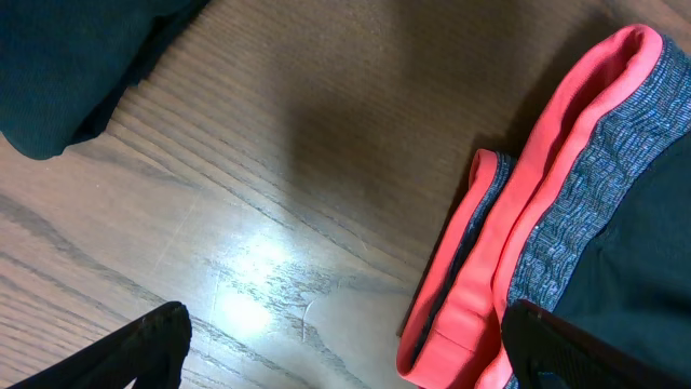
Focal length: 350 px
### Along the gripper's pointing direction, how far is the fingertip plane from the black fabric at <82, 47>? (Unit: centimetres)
Looks like 8.5 centimetres.

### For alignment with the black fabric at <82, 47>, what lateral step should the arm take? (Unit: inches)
It comes to 4.3 inches to the left.

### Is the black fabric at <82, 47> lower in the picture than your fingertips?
No.

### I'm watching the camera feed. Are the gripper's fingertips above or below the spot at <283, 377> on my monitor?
In the frame, the gripper's fingertips are above the spot at <283, 377>.

